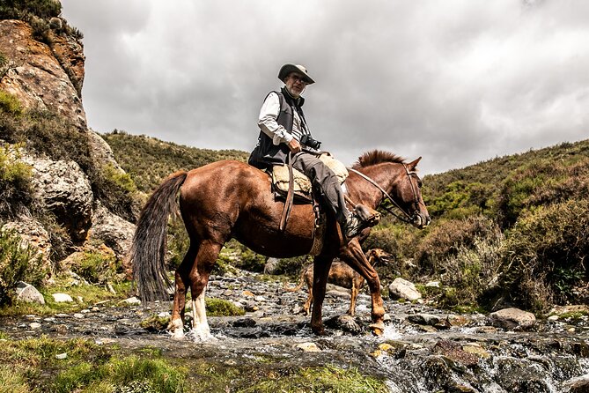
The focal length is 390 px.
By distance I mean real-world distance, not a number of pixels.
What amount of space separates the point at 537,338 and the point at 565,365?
1.49 metres

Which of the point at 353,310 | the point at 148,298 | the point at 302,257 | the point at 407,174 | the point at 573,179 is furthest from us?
the point at 302,257

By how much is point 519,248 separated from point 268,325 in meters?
7.28

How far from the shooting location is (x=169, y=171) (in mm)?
55938

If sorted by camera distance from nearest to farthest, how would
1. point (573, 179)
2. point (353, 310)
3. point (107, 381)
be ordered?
point (107, 381) → point (353, 310) → point (573, 179)

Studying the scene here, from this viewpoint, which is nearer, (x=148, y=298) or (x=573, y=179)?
(x=148, y=298)

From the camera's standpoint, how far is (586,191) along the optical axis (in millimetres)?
14133

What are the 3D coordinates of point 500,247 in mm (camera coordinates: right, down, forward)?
(6348, 1560, 12078)

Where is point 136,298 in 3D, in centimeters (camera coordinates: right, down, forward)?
(-428, 275, 1059)

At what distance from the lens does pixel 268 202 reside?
6305 millimetres

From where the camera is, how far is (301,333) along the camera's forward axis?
719cm

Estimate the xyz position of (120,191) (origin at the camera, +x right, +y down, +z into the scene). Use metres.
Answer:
(-7.51, -0.21, 16.89)

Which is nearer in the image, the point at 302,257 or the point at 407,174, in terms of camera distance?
the point at 407,174

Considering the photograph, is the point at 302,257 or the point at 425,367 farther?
the point at 302,257

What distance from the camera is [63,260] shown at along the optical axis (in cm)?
1120

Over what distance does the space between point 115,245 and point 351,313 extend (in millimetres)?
8910

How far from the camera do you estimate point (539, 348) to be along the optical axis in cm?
582

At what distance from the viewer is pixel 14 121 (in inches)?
450

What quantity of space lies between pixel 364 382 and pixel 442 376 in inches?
43.6

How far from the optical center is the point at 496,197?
858 inches

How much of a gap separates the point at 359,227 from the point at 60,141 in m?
10.8

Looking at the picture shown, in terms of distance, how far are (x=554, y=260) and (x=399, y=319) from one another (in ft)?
15.2

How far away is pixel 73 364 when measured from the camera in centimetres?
389
